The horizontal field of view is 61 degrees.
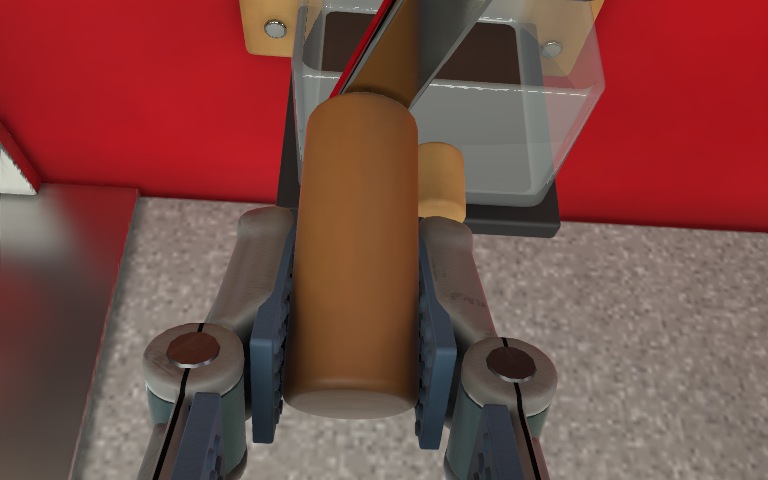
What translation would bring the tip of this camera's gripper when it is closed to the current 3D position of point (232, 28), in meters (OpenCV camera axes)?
(-0.064, -0.110, 0.169)

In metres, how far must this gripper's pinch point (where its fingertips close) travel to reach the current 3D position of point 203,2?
0.209

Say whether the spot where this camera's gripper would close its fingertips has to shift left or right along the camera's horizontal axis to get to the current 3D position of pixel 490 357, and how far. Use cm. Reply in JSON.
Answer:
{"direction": "right", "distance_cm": 2.3}

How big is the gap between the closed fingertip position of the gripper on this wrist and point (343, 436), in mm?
254

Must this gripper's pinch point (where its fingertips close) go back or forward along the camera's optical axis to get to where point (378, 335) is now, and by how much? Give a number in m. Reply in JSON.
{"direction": "back", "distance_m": 0.027}

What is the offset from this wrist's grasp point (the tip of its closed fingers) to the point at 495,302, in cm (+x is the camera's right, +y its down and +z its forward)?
(7.7, 2.7, 28.0)

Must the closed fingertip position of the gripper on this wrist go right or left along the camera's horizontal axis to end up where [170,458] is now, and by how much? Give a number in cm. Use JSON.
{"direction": "left", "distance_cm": 2.1}

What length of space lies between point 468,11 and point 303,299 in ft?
0.190

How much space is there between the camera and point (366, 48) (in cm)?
12.4

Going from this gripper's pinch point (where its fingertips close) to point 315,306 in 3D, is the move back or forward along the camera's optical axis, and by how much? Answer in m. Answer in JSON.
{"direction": "back", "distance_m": 0.024}

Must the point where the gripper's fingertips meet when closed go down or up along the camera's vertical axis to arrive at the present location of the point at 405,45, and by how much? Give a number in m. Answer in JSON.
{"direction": "up", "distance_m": 0.048}

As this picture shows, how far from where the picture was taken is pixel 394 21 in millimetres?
117

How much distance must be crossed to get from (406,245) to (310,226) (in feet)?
0.059

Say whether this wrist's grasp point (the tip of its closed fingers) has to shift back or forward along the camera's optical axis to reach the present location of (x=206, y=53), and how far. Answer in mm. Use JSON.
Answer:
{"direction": "forward", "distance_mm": 184}

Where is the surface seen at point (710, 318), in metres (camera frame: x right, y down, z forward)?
(0.210, 0.050, 0.422)

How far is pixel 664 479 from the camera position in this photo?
37.2cm

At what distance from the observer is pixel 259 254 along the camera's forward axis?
12.4cm

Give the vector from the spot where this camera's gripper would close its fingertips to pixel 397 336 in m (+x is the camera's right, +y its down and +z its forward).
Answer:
(0.009, 0.004, -0.025)

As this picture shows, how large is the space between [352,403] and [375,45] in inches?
2.56

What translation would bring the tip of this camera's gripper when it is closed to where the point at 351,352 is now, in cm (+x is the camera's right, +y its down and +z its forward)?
(0.1, 0.6, -3.0)
